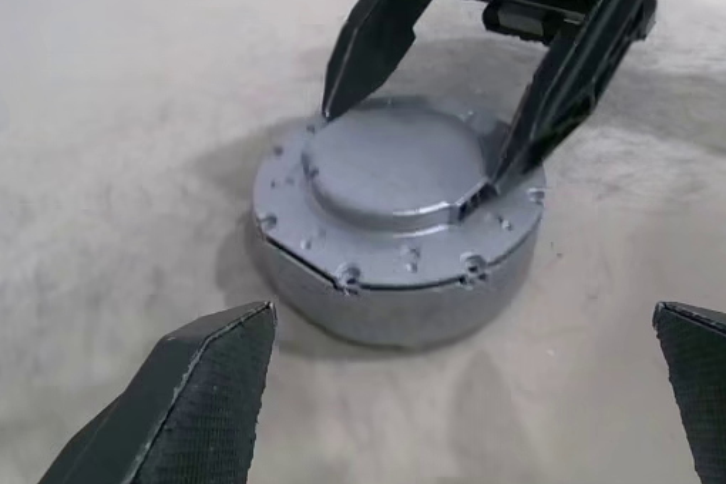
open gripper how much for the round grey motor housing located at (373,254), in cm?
That'd be about 8.8 cm.
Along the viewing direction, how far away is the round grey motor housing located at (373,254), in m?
0.164 m or so.
